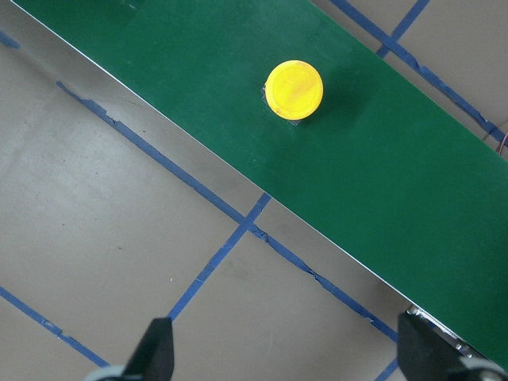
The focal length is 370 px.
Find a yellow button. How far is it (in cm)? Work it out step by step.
Location: (294, 90)
Edge pixels: (273, 111), (315, 69)
Size in pixels = sqrt((315 - 273)^2 + (111 - 69)^2) = 59 px
Real size ≈ 4.4 cm
Distance from the camera = focal length * real size / size in pixels = 370 * 4.4 / 59 = 27.6 cm
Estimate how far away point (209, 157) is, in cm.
39.9
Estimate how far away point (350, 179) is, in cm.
32.7
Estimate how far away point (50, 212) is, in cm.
41.2
